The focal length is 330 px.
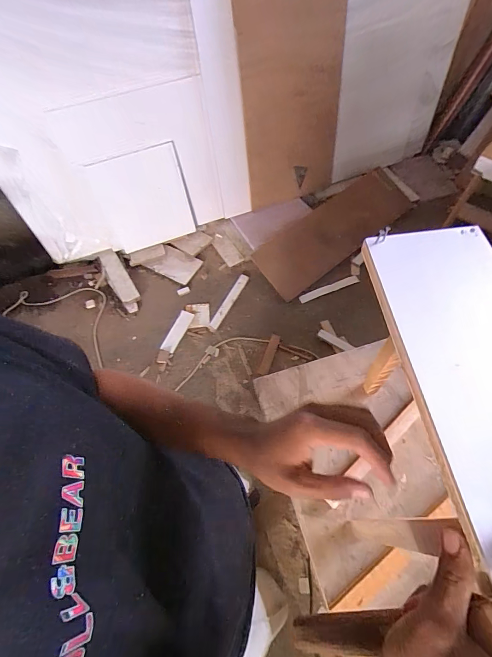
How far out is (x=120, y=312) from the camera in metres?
1.77

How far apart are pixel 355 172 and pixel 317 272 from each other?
0.69 m

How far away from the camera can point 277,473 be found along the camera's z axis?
12.02 inches

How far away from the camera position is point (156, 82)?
58.65 inches

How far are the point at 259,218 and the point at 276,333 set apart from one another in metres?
0.75

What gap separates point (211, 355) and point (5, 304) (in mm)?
1149

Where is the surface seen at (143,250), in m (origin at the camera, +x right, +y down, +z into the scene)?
(-0.588, -0.447, 1.926)

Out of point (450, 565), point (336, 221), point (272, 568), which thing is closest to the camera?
point (450, 565)

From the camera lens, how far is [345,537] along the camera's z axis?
62.8 centimetres

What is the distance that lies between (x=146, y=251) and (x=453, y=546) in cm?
192.5

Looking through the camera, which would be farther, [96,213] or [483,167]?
[96,213]

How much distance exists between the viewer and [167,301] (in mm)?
1795

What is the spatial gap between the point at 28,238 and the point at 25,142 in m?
0.48

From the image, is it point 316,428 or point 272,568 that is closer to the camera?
point 316,428

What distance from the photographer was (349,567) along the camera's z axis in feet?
2.00

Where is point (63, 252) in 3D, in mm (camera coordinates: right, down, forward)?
(-1020, -427, 1873)

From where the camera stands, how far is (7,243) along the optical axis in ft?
5.75

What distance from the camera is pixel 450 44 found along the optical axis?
1.82 m

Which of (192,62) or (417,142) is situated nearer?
(192,62)

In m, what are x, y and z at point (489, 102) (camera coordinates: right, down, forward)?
(1.535, -1.425, 2.109)

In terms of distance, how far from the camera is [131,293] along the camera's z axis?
1.83 metres

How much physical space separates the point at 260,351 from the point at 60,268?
122.4 centimetres

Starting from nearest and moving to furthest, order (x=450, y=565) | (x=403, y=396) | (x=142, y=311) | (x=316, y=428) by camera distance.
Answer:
1. (x=450, y=565)
2. (x=316, y=428)
3. (x=403, y=396)
4. (x=142, y=311)
